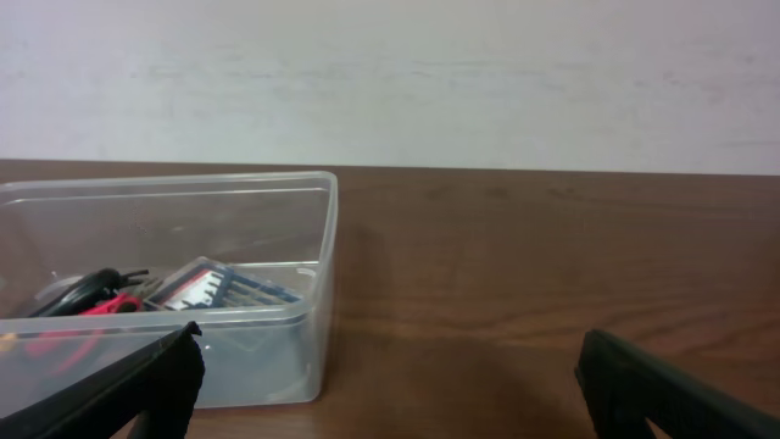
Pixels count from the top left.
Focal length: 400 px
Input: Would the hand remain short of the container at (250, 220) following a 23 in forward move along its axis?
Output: no
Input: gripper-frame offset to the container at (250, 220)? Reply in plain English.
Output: The hand-frame displacement from the fingertips to the container at (250, 220) is 5.3 in to the left, 3.6 in down and 11.0 in forward.
